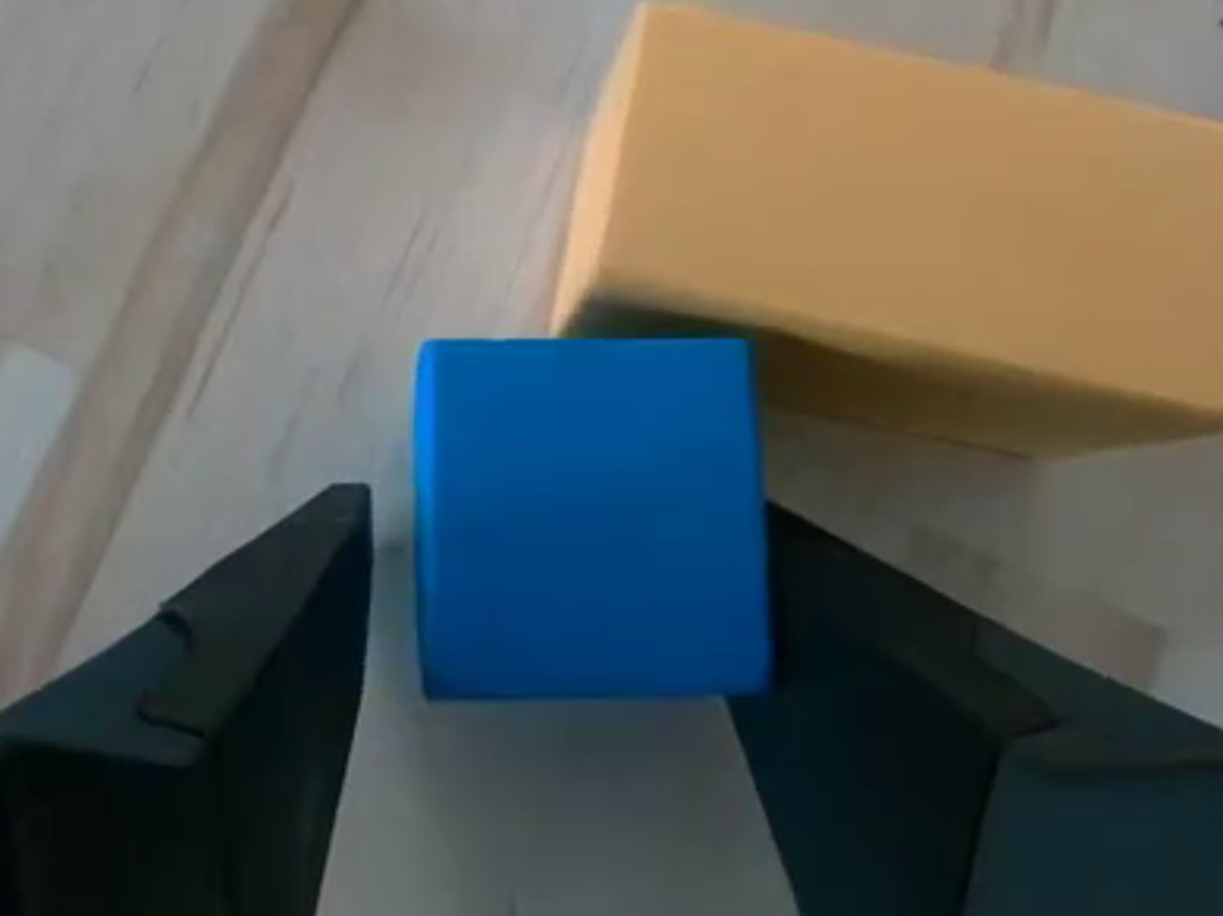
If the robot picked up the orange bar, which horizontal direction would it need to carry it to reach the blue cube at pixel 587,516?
left
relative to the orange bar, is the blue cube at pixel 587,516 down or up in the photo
down
